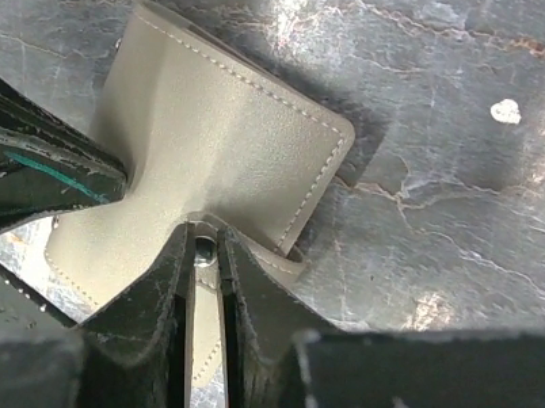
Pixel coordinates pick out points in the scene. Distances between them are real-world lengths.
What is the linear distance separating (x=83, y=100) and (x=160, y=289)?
116 millimetres

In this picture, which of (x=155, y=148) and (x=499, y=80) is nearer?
(x=499, y=80)

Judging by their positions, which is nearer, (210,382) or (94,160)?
(94,160)

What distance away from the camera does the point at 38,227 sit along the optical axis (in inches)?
8.35

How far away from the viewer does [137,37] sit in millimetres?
157

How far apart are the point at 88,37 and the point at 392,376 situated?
17.6 centimetres

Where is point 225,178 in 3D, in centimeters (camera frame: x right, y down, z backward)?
(-1.4, -0.8, -15.8)

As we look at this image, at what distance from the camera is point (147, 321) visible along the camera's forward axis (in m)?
0.082

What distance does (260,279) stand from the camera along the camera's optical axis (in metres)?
0.104

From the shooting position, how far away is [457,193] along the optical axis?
15.2cm

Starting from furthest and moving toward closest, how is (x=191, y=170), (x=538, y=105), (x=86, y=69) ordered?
(x=86, y=69), (x=191, y=170), (x=538, y=105)

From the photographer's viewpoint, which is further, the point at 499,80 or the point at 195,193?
the point at 195,193

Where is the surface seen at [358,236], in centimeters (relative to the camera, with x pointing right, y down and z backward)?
(2.5, 1.0, -16.5)

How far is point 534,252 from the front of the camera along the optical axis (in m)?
0.150

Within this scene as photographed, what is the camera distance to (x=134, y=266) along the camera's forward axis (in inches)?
7.05

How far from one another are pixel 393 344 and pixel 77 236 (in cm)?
17.2

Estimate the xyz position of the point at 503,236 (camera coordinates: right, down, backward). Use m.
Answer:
(0.062, 0.009, -0.151)

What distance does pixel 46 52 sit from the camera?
0.187 metres

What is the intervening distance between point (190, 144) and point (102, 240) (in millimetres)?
53

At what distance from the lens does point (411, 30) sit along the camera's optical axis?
0.144m

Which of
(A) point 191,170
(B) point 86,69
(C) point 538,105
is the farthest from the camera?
(B) point 86,69

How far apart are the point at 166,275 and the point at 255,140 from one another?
2.32 inches

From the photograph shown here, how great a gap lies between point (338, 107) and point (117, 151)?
0.073 m
